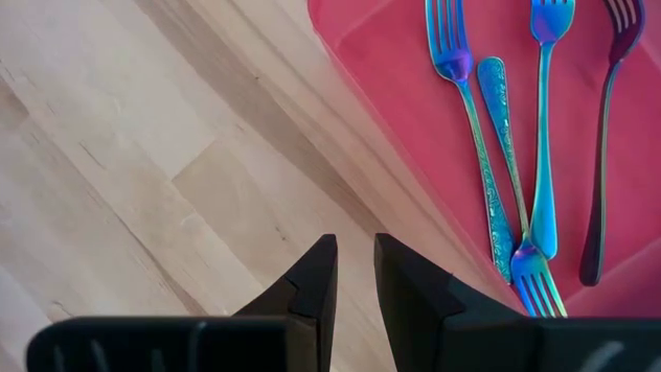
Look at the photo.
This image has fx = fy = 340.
Prompt: What depth would a depth sensor at the camera report for the point at (52, 277)?
Response: 24.2 cm.

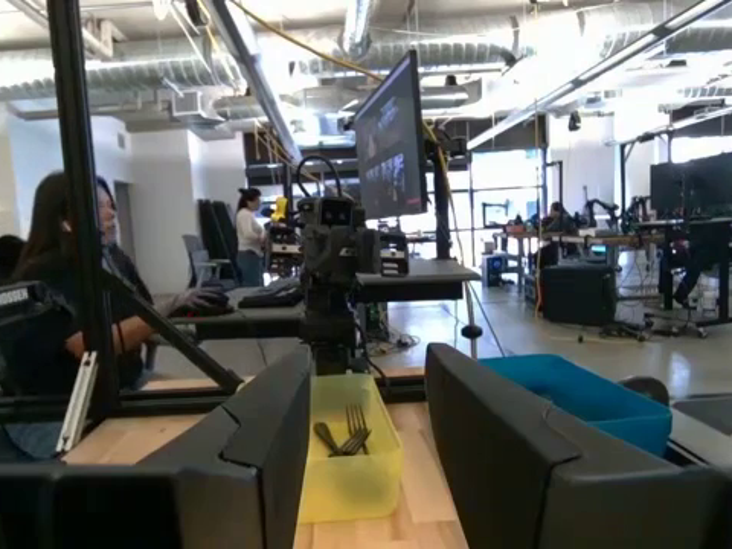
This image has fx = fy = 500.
Prompt: What depth would a depth sensor at the camera report for the point at (260, 171)?
Response: 520.8 cm.

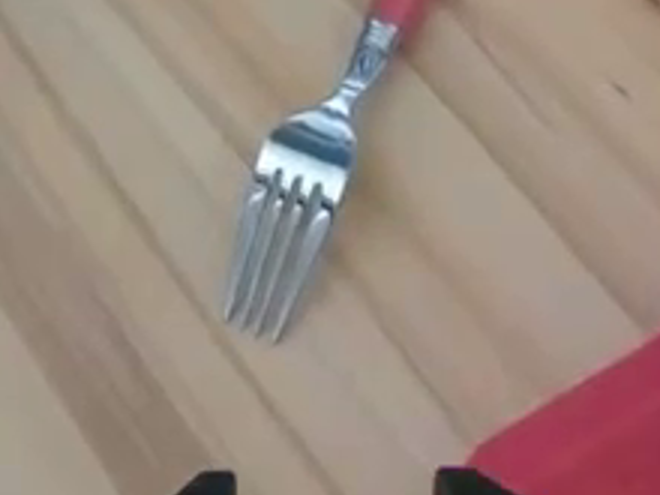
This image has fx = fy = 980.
Prompt: What depth would a depth sensor at the camera report for the point at (223, 301)?
Response: 28.7 cm.

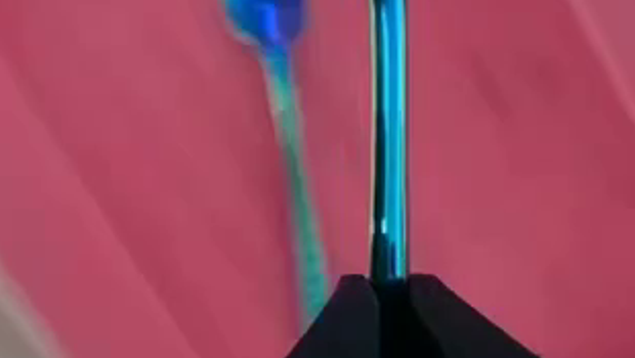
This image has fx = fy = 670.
Prompt: What depth would a depth sensor at the camera report for the point at (445, 346)?
Response: 7.8 cm.

